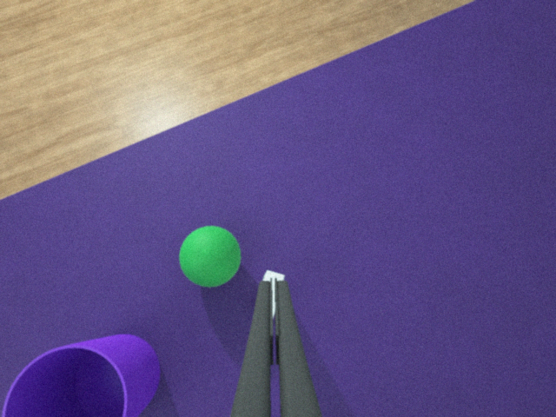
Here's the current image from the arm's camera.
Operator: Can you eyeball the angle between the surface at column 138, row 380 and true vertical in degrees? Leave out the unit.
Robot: 1
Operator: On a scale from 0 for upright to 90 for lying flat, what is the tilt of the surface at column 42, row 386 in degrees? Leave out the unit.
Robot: 1
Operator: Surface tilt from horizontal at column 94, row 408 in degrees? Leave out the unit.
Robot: 0
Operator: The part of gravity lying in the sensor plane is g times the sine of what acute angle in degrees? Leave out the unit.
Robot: 15
